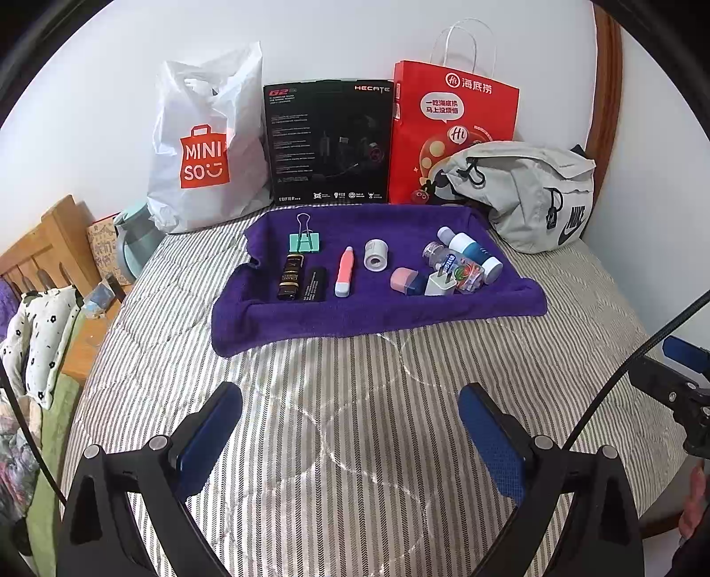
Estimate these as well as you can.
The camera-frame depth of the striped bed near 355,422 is 8.5 inches.
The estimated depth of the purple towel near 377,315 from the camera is 10.4 inches.
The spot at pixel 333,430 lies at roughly 8.3 inches from the camera.
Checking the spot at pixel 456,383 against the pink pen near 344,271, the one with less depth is the spot at pixel 456,383.
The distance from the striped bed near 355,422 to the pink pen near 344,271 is 6.9 inches.
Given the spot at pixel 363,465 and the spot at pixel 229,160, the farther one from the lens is the spot at pixel 229,160.
